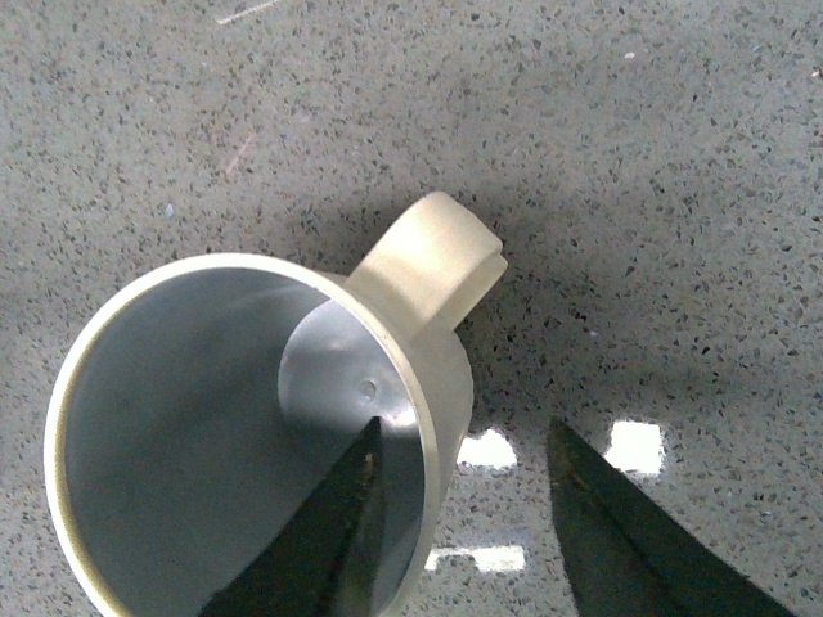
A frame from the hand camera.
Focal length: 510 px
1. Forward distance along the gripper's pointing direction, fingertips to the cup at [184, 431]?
1.0 in
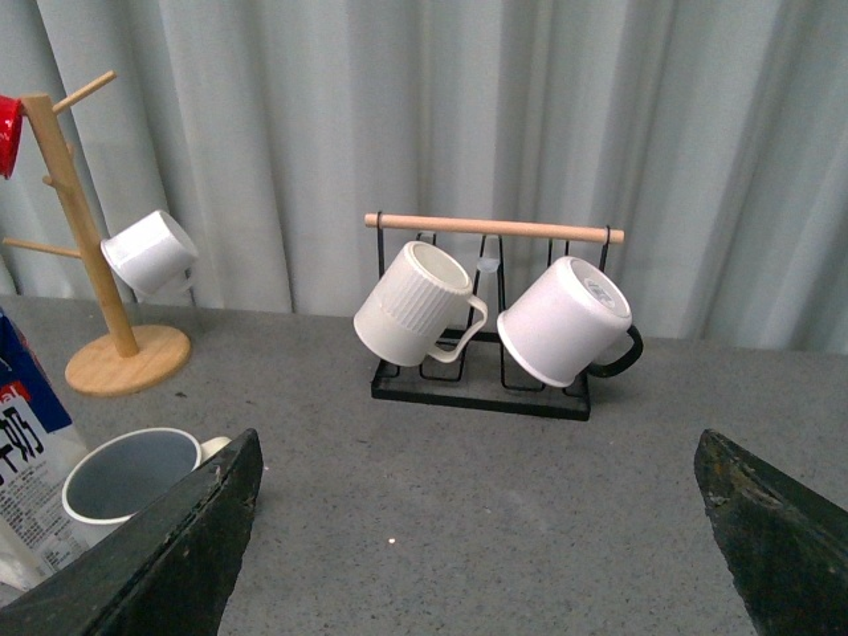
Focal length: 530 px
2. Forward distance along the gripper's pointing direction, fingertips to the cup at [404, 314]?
13.7 in
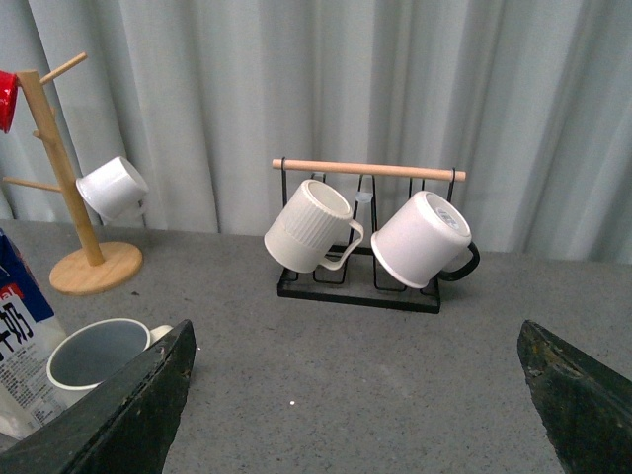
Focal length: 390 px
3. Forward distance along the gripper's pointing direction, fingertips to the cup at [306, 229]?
13.7 in
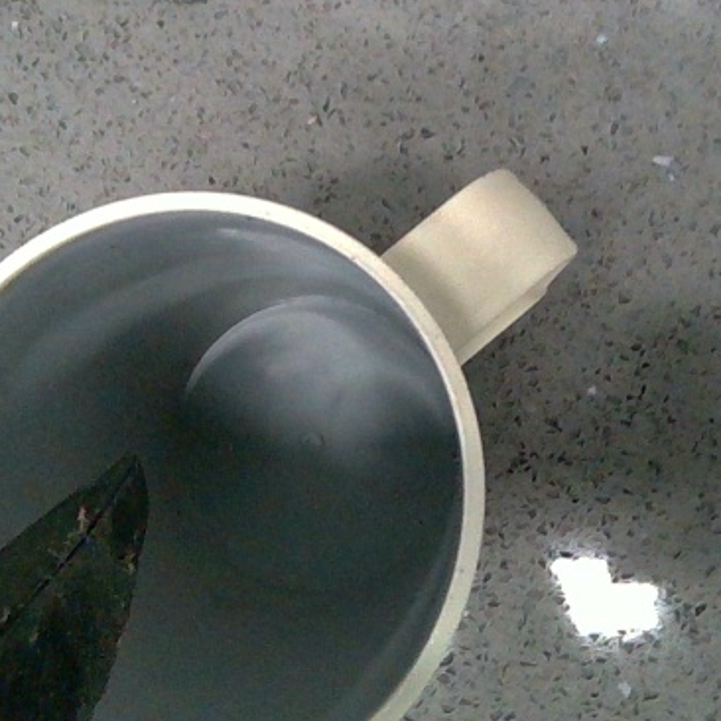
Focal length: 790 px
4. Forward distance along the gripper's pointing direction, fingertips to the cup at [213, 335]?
3.6 in
